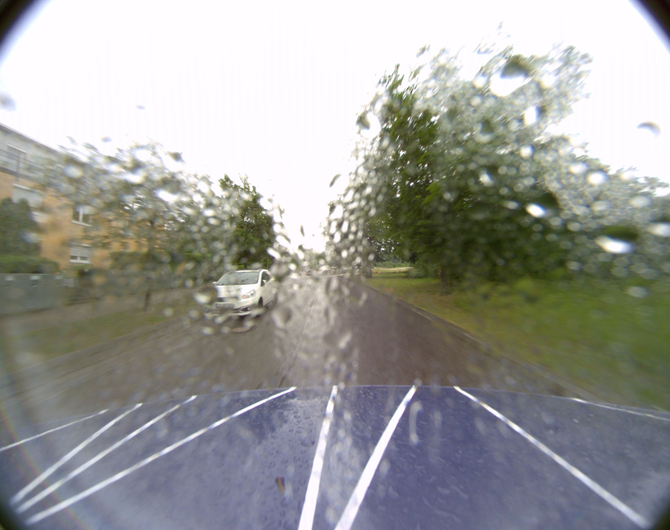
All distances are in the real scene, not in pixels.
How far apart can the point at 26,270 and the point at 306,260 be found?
64.6m

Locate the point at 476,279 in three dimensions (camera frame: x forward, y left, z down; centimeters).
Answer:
(1194, -711, 59)

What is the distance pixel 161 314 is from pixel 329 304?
576 centimetres

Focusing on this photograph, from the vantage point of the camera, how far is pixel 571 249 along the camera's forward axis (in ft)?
29.0

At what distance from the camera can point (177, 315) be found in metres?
7.37

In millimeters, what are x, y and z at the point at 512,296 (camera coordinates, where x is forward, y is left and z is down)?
(7256, -5431, 882)

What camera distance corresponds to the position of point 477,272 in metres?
12.4

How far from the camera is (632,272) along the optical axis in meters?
8.00

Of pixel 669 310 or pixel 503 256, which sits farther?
pixel 503 256

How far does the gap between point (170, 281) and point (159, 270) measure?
134cm

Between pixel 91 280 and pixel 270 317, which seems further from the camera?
pixel 91 280

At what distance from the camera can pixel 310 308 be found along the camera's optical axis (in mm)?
9066

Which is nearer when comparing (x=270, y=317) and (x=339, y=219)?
(x=270, y=317)

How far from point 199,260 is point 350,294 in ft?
42.8

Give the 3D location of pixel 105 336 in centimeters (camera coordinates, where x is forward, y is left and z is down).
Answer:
(512, 503, 150)

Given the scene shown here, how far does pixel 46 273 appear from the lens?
845 centimetres

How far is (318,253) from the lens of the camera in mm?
65506

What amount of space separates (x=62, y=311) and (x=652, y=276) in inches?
799

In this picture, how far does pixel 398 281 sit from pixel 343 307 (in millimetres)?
10836

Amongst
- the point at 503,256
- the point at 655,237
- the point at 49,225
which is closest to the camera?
the point at 503,256

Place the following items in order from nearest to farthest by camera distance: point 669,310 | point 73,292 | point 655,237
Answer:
point 669,310, point 655,237, point 73,292

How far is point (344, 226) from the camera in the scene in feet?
83.4

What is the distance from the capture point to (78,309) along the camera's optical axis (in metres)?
8.98
